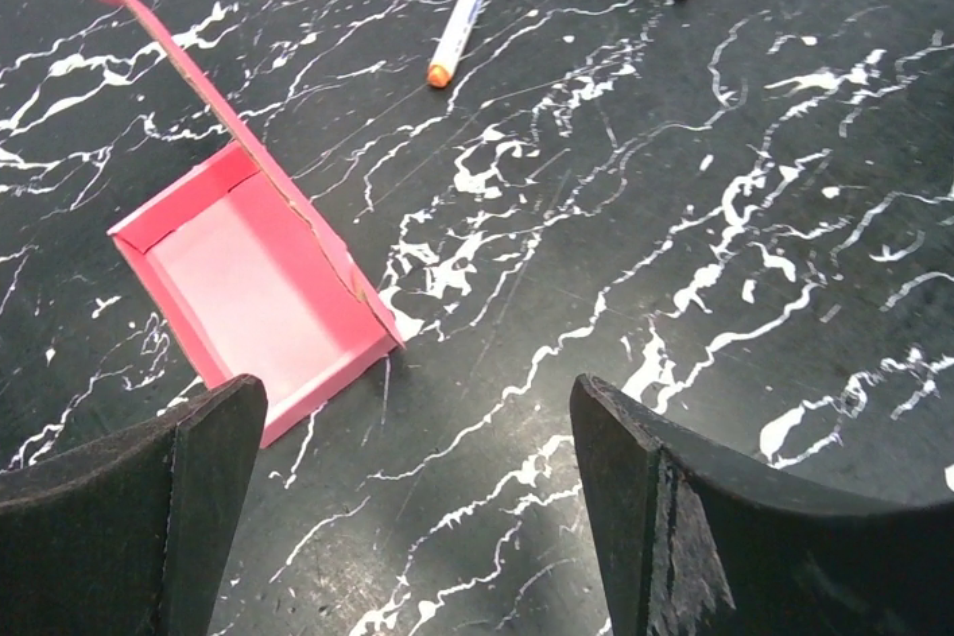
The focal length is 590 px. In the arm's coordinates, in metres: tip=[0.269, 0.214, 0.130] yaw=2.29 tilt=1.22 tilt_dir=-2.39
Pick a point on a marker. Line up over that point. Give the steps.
Marker: pixel (453, 42)
Where the gripper would land: (448, 448)
Gap right in the image ≈ 0.005 m
Gap up in the image ≈ 0.212 m
Image right, in the arm's axes = (cos(yaw), sin(yaw)) = (cos(2.29), sin(2.29)) = (-0.659, 0.752)
Image up, in the arm's axes = (-sin(yaw), cos(yaw)) = (-0.752, -0.659)
Move = gap right × image right + gap up × image up = 0.005 × (-0.659, 0.752) + 0.212 × (-0.752, -0.659) = (-0.163, -0.136) m
New position = tip + move = (0.269, 0.214) + (-0.163, -0.136) = (0.106, 0.078) m
Distance to move = √((-0.163)² + (-0.136)²) = 0.212 m
Lined up already (within 0.02 m)? 0.212 ≥ 0.02, so no
